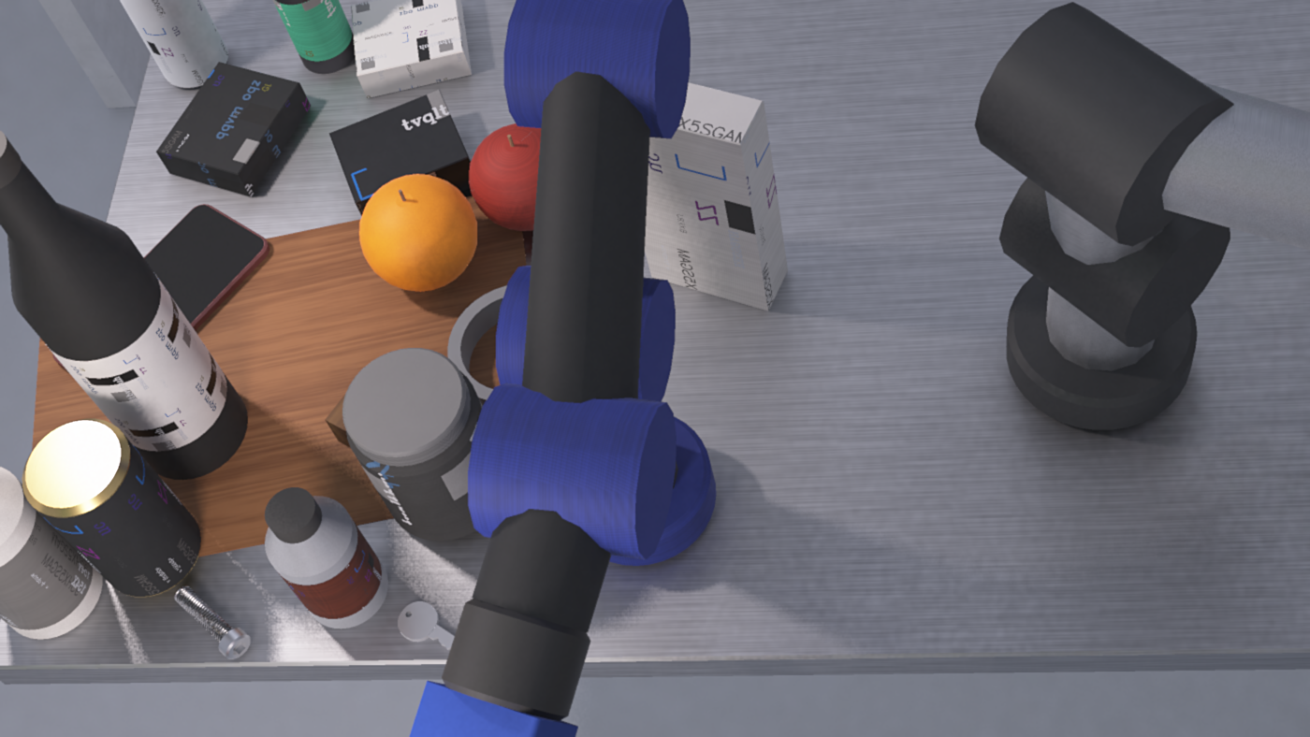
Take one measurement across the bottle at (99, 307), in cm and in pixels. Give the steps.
True span ~ 7.5 cm
Endpoints: (49, 349), (149, 266)
Span in pixels = sqrt((149 - 49)**2 + (349 - 266)**2) = 130 px
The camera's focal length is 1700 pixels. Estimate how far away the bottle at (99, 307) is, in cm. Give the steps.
Distance from the camera = focal length * true span / span in pixels = 1700 * 7.5 / 130 = 98.1 cm
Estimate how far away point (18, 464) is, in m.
2.289
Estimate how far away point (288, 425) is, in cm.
113.9
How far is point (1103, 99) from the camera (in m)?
0.821
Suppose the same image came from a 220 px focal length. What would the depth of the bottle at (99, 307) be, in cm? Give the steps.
Distance from the camera = focal length * true span / span in pixels = 220 * 7.5 / 130 = 12.7 cm
